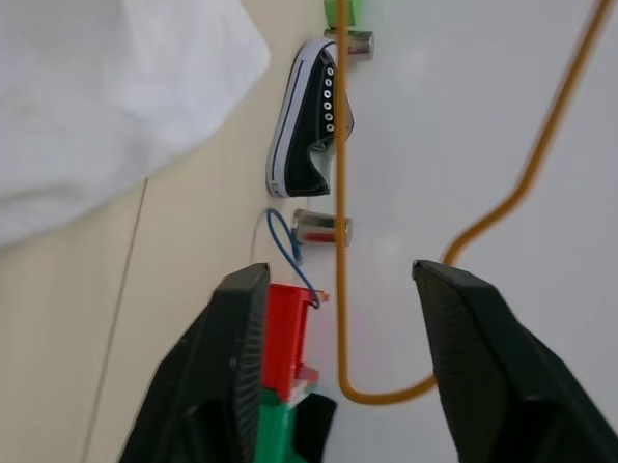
Query: Looking at this photo, is the spot at pixel (476,328) or the spot at pixel (186,37) farther from where the picture was taken?
Result: The spot at pixel (186,37).
Query: Looking at this photo, is the spot at pixel (89,259) or the spot at pixel (175,53) farther from where the picture was taken?
Result: The spot at pixel (175,53).
Query: Looking at this photo, is the spot at pixel (317,312) or the spot at pixel (148,251) farther from where the picture was taken?
Result: The spot at pixel (317,312).
Query: Give me the depth of the spot at pixel (174,191). (in centimeters)
Result: 32.8 cm.
Query: How far apart, point to point, are the spot at pixel (148,251) and the spot at pixel (317,312) (centimeters)?
Result: 39.3 cm.
